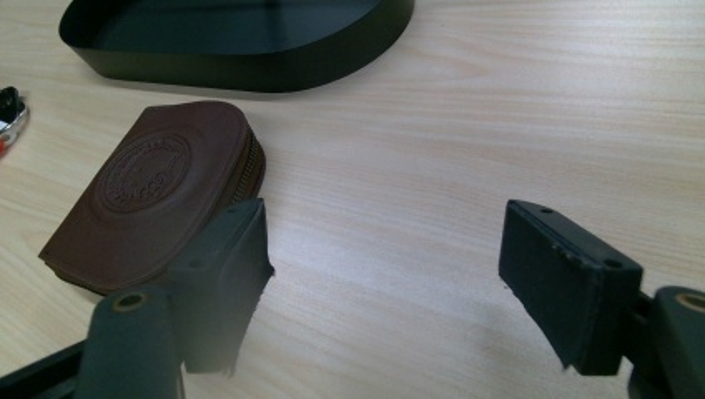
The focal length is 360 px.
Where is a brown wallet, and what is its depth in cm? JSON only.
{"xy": [182, 168], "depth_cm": 17.2}
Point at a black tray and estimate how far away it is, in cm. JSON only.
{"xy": [226, 37], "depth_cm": 27.6}
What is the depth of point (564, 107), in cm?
17.3
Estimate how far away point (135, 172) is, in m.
0.178
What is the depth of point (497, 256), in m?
0.144
